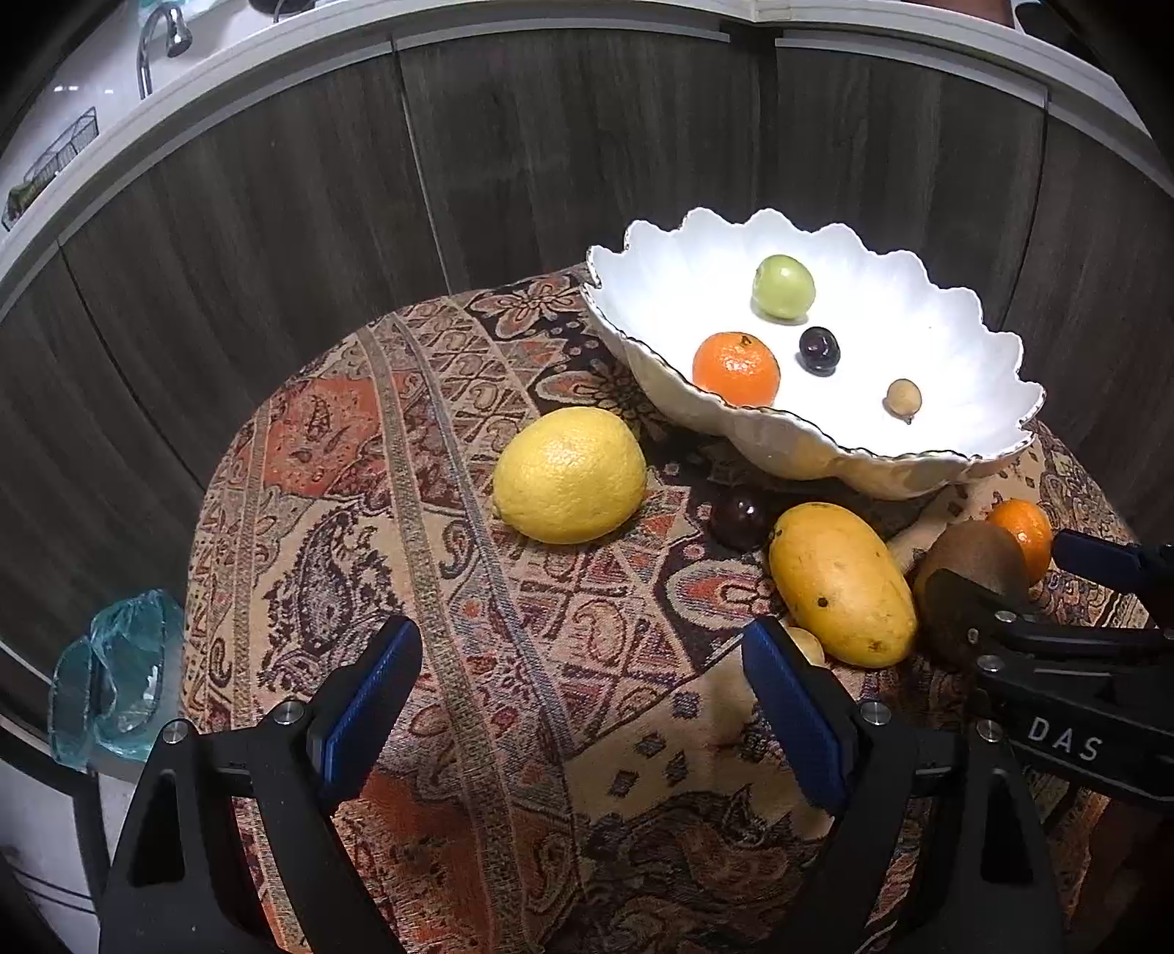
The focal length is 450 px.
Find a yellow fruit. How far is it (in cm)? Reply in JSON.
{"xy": [569, 478], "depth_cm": 16.4}
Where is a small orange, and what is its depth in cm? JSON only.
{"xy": [735, 365], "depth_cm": 20.6}
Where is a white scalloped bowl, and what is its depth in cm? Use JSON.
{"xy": [679, 286], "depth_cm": 29.7}
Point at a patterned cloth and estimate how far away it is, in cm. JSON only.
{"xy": [580, 780], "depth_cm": 13.0}
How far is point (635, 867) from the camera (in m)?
0.108
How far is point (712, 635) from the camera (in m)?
0.163
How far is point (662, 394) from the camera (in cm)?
18.1
